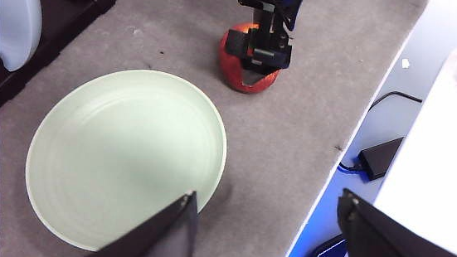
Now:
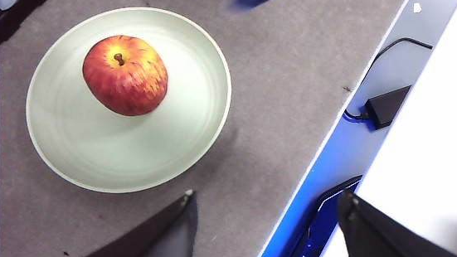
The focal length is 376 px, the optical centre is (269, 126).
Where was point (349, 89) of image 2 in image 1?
[340, 148]
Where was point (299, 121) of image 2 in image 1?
[293, 179]
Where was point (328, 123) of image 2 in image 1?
[321, 182]
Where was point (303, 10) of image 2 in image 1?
[296, 73]
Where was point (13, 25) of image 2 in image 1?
[19, 84]
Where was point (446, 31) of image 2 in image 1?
[431, 94]
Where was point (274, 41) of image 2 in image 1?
[268, 102]
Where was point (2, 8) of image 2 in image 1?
[9, 70]
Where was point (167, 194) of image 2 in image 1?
hidden
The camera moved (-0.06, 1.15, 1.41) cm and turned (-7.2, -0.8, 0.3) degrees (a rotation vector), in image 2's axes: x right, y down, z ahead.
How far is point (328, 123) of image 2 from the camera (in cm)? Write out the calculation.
Match in image 1: (321, 182)
Lens distortion: small
Corrected for the turn = (321, 182) rotated by (7.2, 0.8, -0.3) degrees = (326, 134)
Parallax in y = 134 - 123 = 11 px
Pixels from centre = 134 - 126 = 8 px
Depth = (focal length × move down - pixels from centre × move ahead) / parallax = (376 × 1.15 - 8 × 1.41) / 11 = (432.4 - 11.28) / 11 = 421.12 / 11 = 38.3 cm
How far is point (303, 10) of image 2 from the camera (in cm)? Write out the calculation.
Match in image 1: (296, 73)
Lens distortion: small
Corrected for the turn = (296, 73) rotated by (7.2, 0.8, -0.3) degrees = (302, 23)
Parallax in y = 23 - 10 = 13 px
Pixels from centre = 23 - 126 = -103 px
Depth = (focal length × move down - pixels from centre × move ahead) / parallax = (376 × 1.15 - (-103) × 1.41) / 13 = (432.4 - (-145.23)) / 13 = 577.63 / 13 = 44.4 cm
